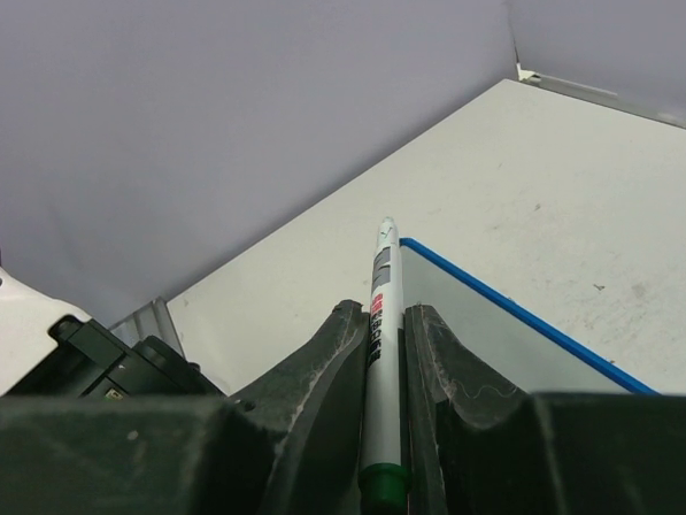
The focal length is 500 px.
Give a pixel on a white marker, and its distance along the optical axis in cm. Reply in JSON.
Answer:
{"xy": [384, 266], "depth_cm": 16.7}

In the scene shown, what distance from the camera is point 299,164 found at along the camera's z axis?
0.810 meters

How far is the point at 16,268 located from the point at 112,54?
306 millimetres

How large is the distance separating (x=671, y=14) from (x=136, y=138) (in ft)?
2.355

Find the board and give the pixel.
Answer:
[476, 323]

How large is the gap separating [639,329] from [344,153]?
53.7 cm

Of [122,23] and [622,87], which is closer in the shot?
[122,23]

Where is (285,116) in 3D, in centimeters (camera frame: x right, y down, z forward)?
(-8.4, -21.2, 76.3)

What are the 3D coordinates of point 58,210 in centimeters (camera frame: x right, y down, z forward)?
(-36.8, -6.1, 68.6)

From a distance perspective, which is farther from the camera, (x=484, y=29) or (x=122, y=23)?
(x=484, y=29)

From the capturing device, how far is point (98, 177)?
68.8 cm

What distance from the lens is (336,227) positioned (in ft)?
2.511

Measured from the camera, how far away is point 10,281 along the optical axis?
0.267m

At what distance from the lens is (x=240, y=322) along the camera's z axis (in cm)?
69.1

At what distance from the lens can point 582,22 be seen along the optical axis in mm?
726

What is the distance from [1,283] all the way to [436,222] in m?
0.513

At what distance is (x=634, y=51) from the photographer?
0.672 m

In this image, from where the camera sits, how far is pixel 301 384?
8.4cm

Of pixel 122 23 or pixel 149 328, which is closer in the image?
pixel 122 23
